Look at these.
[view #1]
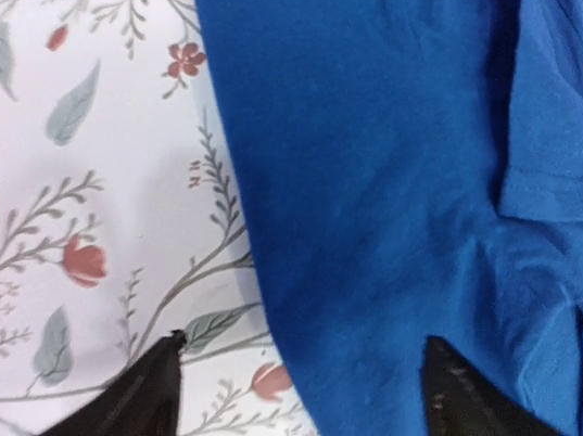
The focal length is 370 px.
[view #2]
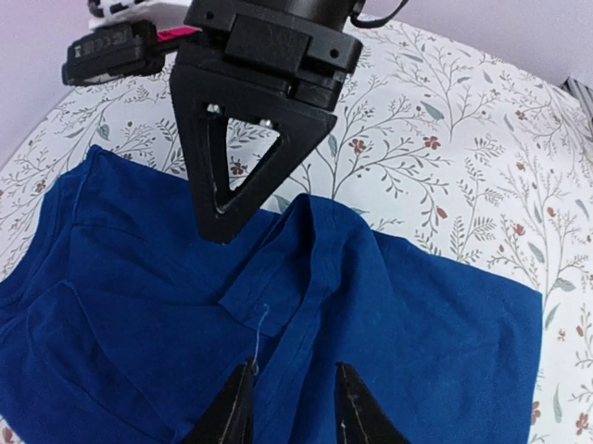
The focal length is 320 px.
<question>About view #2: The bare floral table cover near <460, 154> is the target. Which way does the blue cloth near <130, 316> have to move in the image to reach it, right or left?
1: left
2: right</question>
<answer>2: right</answer>
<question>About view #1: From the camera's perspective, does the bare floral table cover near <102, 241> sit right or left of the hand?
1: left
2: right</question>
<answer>1: left</answer>
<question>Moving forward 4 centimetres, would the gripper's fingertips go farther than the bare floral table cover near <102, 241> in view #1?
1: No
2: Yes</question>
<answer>2: Yes</answer>
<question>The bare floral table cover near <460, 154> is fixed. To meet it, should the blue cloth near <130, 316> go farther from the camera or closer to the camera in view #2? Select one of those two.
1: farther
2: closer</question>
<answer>1: farther</answer>
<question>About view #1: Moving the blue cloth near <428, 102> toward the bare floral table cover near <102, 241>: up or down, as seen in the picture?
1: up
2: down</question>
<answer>2: down</answer>
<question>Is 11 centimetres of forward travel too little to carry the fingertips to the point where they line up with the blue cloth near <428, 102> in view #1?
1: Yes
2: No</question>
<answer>2: No</answer>
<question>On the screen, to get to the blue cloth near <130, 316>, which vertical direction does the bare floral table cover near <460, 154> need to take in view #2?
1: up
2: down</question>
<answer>2: down</answer>
